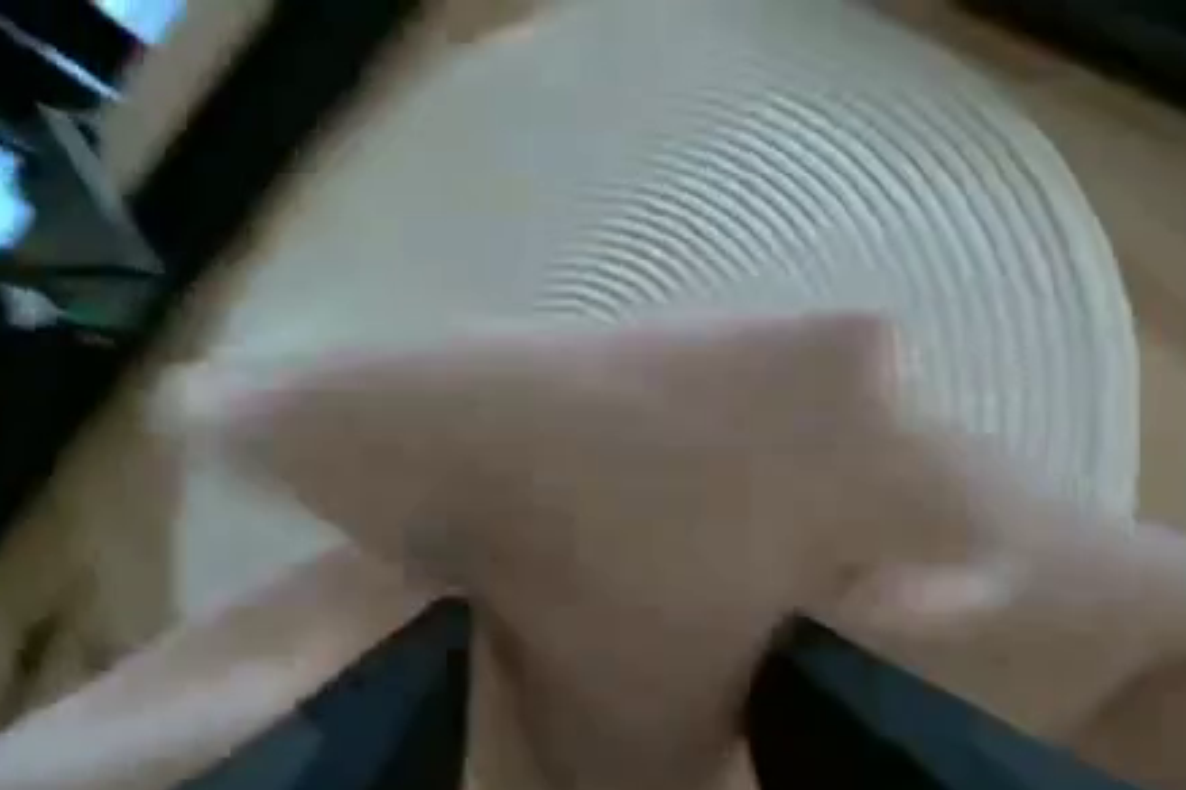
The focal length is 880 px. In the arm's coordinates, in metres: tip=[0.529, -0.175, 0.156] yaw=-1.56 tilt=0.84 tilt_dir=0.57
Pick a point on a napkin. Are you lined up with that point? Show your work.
Napkin: pixel (616, 637)
Spot straight below the gripper: (620, 641)
Offset right in the picture: about 0.002 m
Offset up in the picture: about 0.000 m
Picture right, in the arm's axes = (cos(yaw), sin(yaw)) = (cos(-1.56), sin(-1.56)) = (0.011, -1.000)
Picture up, in the arm's axes = (-sin(yaw), cos(yaw)) = (1.000, 0.011)
Move = offset right * picture right + offset up * picture up = 0.002 * (0.011, -1.000) + 0.000 * (1.000, 0.011) = (0.000, -0.002) m
New position = tip + move = (0.529, -0.175) + (0.000, -0.002) = (0.529, -0.177) m
Distance to move = sqrt(0.000^2 + (-0.002)^2) = 0.002 m
Lined up (within 0.02 m)? 0.002 < 0.02, so yes
